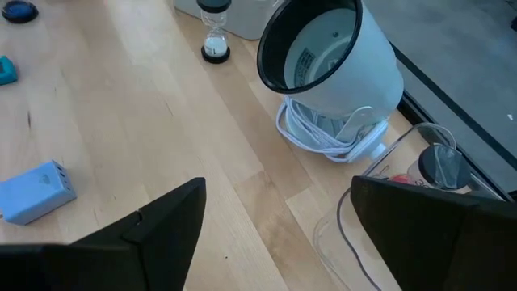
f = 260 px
Find which of the pale-blue block at (38, 190) and the dark round cap at (444, 168) is closer to the robot's fingertips. Answer in a sentence.
My pick is the dark round cap.
